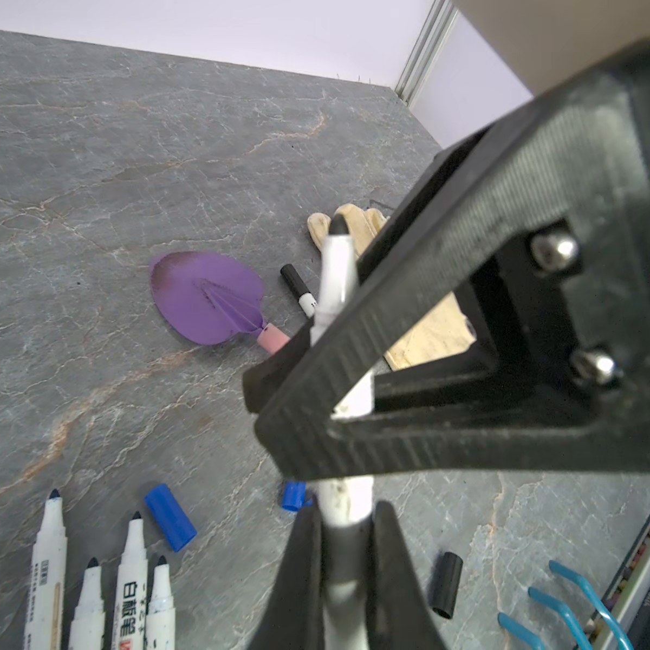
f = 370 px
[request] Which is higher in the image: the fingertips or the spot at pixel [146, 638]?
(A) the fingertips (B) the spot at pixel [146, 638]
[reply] (A) the fingertips
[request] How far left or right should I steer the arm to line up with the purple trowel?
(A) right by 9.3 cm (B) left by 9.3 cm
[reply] (B) left by 9.3 cm
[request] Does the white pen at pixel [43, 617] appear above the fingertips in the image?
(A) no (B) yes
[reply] (A) no
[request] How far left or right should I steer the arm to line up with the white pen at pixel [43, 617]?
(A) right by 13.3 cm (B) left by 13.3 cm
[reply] (B) left by 13.3 cm
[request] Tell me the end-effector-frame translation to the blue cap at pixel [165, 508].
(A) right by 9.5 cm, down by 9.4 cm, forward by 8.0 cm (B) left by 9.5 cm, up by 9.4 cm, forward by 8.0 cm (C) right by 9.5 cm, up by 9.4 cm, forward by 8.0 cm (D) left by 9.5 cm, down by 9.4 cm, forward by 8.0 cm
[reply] (D) left by 9.5 cm, down by 9.4 cm, forward by 8.0 cm
